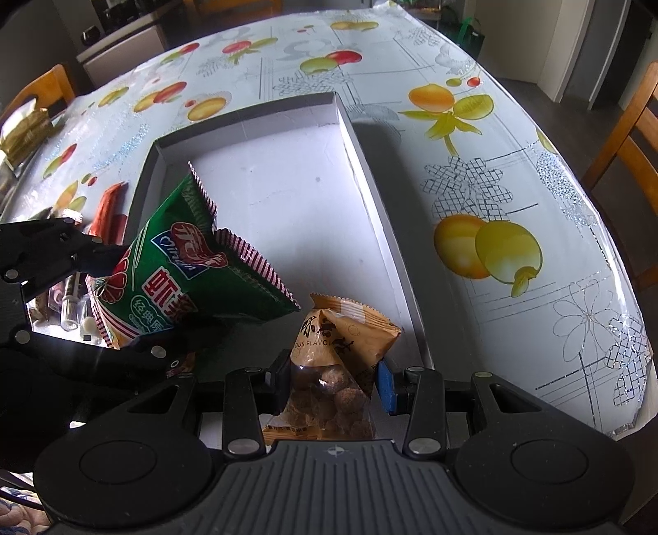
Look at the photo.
Distance of the fruit-print cloth at pixel 494,164 from camera < 52 centimeters? True or false?

True

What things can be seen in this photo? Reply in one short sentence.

A black gripper, a green snack bag, a clear and brown packet of round snacks, a shallow box, a fruit-print tablecloth and wooden chairs are in view.

Find the distance between the fruit-print cloth at pixel 494,164 and the green bag at pixel 193,279. Measure in centimetres.

26.5 centimeters

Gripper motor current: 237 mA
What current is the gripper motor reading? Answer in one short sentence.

The gripper motor current reads 237 mA.

So how far away from us is the surface at 151,162 in this picture (centimetres)?

24.9 centimeters

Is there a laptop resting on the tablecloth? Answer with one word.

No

please estimate depth for the surface at 334,405
Measure in centimetres.

11.9 centimeters

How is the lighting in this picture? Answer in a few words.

Soft indoor light with dim surroundings

